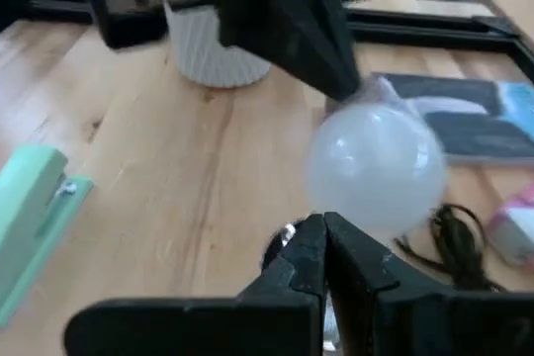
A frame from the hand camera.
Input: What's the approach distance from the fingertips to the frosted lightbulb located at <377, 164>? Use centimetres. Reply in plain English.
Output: Ignoring sideways offset, the frosted lightbulb located at <377, 164> is ahead of the fingertips along the gripper's axis by 2.8 cm.
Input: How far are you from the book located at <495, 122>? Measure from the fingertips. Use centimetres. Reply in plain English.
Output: Straight-line range from the fingertips to the book located at <495, 122>: 33.8 cm.
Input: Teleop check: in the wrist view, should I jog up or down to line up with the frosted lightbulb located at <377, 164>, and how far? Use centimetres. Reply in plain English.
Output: In the tool frame, the up-or-down offset from the tool line to the frosted lightbulb located at <377, 164> is 1.5 cm up.
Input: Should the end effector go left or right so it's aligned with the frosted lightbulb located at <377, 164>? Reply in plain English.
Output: Relative to the gripper, the frosted lightbulb located at <377, 164> is on the right.
